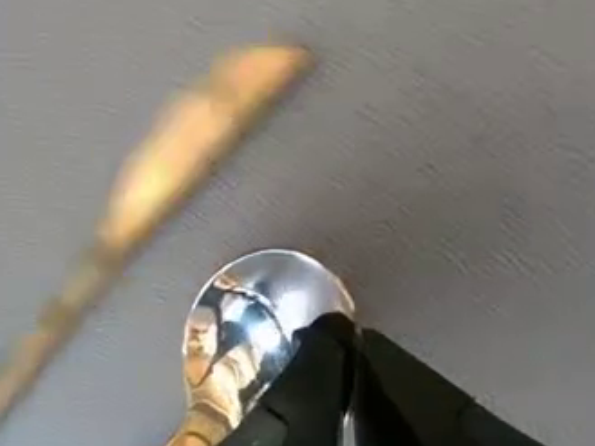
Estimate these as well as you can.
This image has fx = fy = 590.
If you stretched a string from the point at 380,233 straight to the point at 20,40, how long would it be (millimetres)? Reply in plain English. Roughly 91 millimetres in a straight line.
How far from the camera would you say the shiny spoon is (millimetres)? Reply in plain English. Roughly 132 millimetres.
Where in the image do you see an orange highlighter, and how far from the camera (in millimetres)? This photo doesn't show any orange highlighter.
